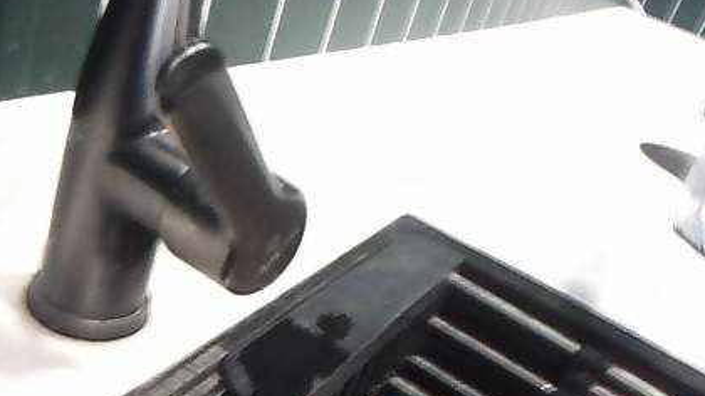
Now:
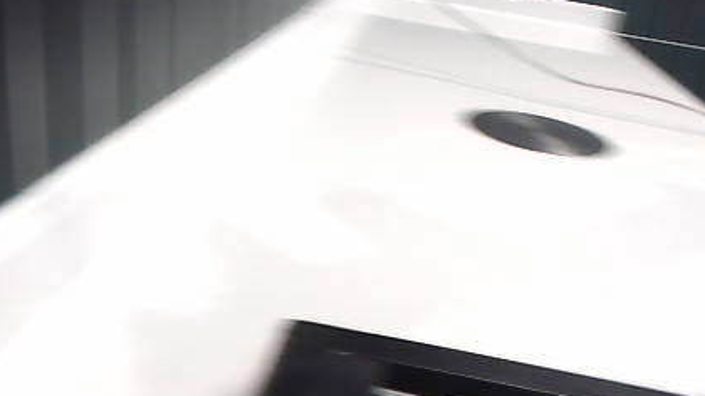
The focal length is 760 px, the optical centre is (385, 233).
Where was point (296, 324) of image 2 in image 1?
[411, 218]
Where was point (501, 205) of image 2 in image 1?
[627, 210]
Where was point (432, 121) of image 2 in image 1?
[603, 137]
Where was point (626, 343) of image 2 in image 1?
[678, 327]
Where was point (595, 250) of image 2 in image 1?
[694, 266]
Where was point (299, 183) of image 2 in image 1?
[460, 141]
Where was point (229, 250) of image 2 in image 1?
[384, 162]
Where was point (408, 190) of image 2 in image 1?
[550, 174]
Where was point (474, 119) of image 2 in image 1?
[644, 147]
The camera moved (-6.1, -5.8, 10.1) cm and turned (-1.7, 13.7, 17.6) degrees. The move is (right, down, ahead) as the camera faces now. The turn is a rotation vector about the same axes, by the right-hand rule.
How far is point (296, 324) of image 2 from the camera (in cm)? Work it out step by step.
Match in image 1: (411, 218)
Lens distortion: small
Without the rotation = (411, 218) rotated by (1.7, -13.7, -17.6) degrees = (220, 216)
Shift in y = 216 - 324 = -108 px
Pixels from centre = 216 - 233 = -17 px
Depth = (focal length * move down - pixels from centre * move ahead) / shift = (760 * (-5.8) - (-17) * 10.1) / (-108) = (-4408 - (-171.7)) / (-108) = -4236.3 / (-108) = 39.2 cm
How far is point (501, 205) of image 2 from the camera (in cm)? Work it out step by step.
Match in image 1: (627, 210)
Lens distortion: small
Without the rotation = (627, 210) rotated by (1.7, -13.7, -17.6) degrees = (420, 147)
Shift in x = 420 - 501 = -81 px
Pixels from centre = 420 - 385 = 35 px
Depth = (focal length * move right - pixels from centre * move ahead) / shift = (760 * (-6.1) - 35 * 10.1) / (-81) = (-4636 - 353.5) / (-81) = -4989.5 / (-81) = 61.6 cm
